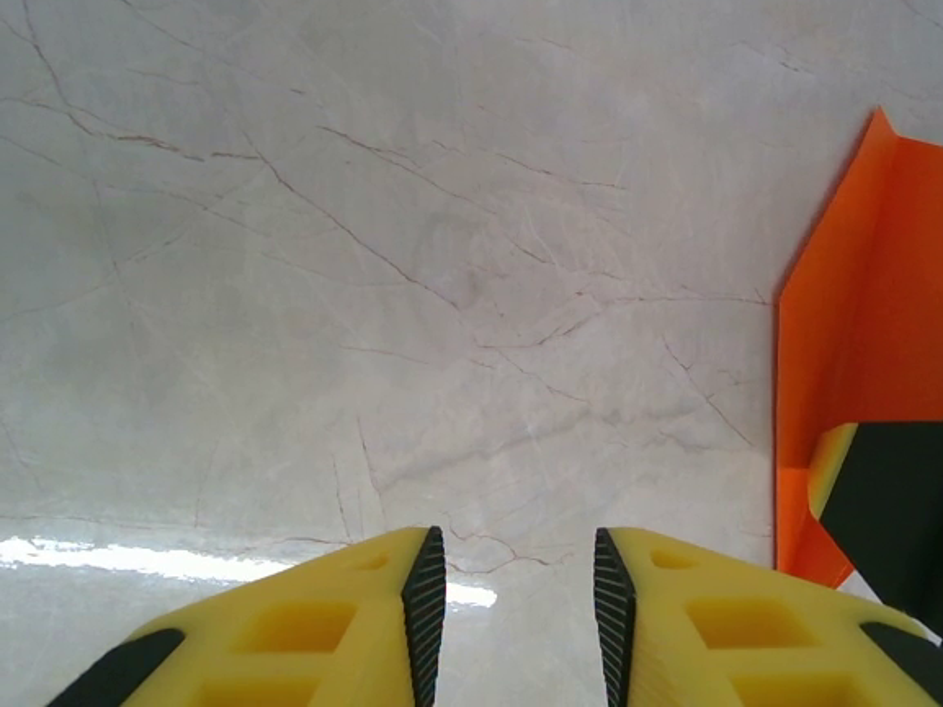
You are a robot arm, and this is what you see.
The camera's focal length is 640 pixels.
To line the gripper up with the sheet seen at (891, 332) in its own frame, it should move 14 centimeters to the right and 4 centimeters down.
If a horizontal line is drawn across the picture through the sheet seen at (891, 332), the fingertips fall below it.
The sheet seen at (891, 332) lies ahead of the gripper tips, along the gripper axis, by 14 centimeters.
